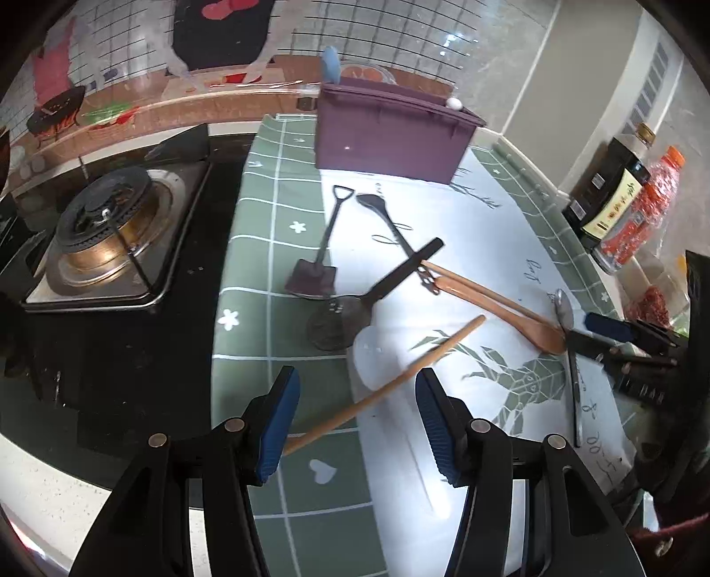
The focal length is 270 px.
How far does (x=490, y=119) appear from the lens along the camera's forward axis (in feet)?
1.347

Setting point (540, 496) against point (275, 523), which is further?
point (275, 523)

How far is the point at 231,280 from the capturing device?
176 mm

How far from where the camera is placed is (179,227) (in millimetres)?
193

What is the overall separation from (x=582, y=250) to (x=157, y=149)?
1.804 feet

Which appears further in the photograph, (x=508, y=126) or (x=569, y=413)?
(x=508, y=126)

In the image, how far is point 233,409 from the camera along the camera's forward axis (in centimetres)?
13.5

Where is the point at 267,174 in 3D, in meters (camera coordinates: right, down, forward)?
(-0.093, -0.133, 0.255)

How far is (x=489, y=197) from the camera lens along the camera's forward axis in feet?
1.127

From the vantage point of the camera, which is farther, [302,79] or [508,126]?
[508,126]

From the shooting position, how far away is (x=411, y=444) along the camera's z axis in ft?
0.486

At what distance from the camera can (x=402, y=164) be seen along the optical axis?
29.8cm

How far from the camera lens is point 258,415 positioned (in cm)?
8.0

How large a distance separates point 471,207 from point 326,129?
0.200m

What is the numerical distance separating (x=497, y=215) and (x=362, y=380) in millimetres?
290

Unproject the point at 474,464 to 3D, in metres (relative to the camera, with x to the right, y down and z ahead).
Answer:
(0.034, 0.047, 0.062)

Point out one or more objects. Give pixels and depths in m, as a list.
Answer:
- table [275, 249]: 0.204 m

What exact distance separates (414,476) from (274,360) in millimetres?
111
